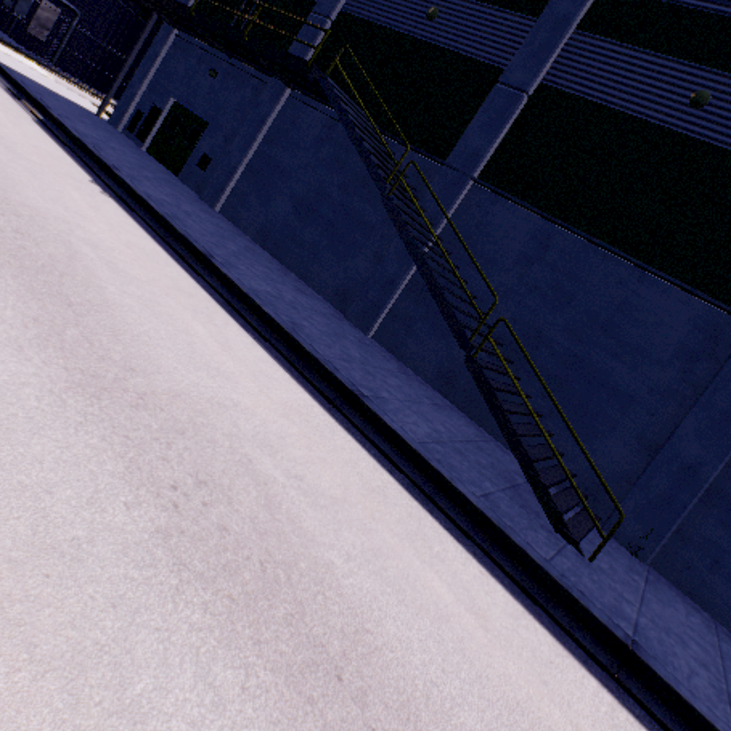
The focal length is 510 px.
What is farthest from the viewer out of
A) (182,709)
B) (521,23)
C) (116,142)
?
(116,142)

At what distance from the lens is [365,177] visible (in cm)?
1465

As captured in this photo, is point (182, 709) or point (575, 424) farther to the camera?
point (575, 424)

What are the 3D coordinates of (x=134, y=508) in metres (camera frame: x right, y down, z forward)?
(-1.70, 1.03, 4.08)

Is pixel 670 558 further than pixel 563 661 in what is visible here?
Yes

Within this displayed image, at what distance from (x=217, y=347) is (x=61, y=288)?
82.7 inches

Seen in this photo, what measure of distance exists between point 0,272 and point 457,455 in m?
6.94

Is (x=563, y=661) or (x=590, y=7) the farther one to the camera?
(x=590, y=7)

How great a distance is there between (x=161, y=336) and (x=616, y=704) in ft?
22.0

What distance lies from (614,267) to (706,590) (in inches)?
253

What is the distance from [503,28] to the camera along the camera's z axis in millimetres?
12794

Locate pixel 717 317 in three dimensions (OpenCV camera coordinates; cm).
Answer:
(699, -98, 969)

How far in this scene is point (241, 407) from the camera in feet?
21.4

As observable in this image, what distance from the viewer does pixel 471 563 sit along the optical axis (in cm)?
647

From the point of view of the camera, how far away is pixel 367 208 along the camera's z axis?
14.5 metres

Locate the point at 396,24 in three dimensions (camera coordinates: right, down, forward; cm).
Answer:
(94, -1049, 1472)

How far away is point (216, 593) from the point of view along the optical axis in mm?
3840

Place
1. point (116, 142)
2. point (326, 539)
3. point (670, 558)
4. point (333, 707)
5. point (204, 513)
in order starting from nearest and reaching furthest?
point (333, 707)
point (204, 513)
point (326, 539)
point (670, 558)
point (116, 142)

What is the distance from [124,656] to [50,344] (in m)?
3.37

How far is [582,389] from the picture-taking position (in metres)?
10.9

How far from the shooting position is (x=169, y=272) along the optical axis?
958cm

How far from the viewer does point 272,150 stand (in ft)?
55.2

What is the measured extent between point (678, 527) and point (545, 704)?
655cm
